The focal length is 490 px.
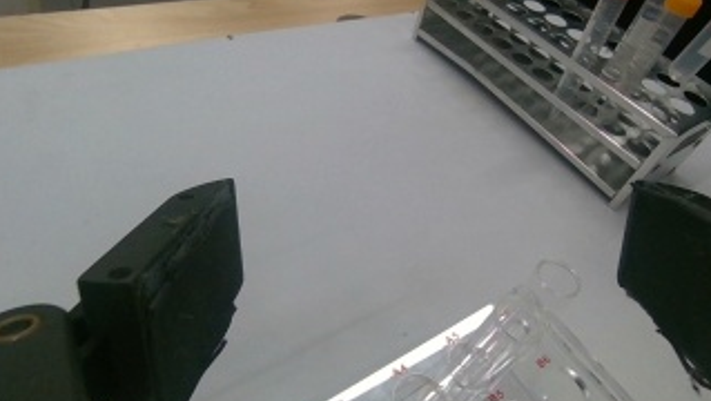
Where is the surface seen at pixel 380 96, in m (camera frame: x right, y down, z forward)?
(0.020, -0.083, 0.387)

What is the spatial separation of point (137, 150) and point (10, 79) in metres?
0.105

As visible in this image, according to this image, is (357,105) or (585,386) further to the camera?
(357,105)

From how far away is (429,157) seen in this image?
34.8 centimetres

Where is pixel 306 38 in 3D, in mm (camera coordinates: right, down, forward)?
(-43, -142, 426)

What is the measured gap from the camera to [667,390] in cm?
25.1

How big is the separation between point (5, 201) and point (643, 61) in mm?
417

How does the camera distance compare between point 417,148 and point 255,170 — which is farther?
point 417,148

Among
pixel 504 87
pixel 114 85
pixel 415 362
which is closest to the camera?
pixel 415 362

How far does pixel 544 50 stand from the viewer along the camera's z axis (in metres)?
0.353

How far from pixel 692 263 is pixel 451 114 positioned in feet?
1.050

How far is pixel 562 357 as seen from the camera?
0.255 meters

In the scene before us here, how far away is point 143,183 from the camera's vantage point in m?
0.284

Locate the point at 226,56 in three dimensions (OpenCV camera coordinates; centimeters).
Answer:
(-10.1, -11.3, 38.4)

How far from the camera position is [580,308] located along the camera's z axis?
27.9 centimetres

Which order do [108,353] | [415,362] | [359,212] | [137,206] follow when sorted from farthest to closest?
[359,212] > [137,206] > [415,362] > [108,353]

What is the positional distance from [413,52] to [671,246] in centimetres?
39.0

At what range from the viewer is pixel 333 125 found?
0.351 m

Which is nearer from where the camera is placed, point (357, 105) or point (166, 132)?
point (166, 132)

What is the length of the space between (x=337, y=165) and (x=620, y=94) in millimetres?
197

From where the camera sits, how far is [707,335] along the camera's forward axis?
0.077 m

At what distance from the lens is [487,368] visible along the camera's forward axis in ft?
0.798

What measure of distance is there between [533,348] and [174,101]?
0.910ft
